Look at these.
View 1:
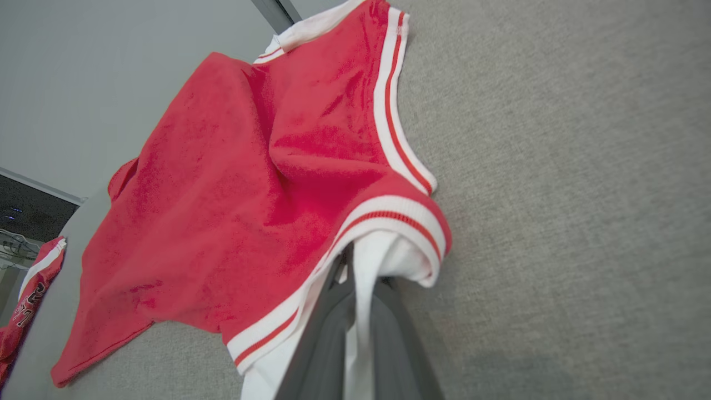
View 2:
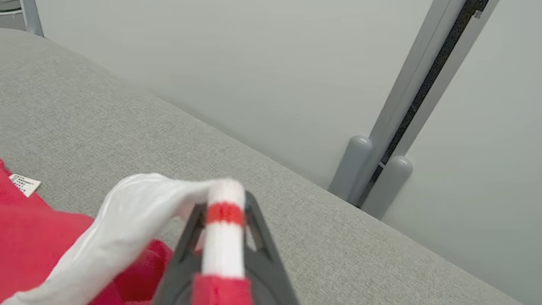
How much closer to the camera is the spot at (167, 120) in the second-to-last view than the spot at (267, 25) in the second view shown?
41.3 cm
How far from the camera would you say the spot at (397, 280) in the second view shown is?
about 31.3 cm
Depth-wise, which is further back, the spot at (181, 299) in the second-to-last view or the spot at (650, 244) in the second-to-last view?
the spot at (181, 299) in the second-to-last view
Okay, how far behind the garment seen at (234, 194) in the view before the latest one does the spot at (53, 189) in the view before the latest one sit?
about 72.6 cm
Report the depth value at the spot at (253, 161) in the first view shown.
about 18.0 cm
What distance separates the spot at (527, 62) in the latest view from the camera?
about 49.9 cm
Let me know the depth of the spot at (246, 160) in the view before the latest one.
about 18.2 cm
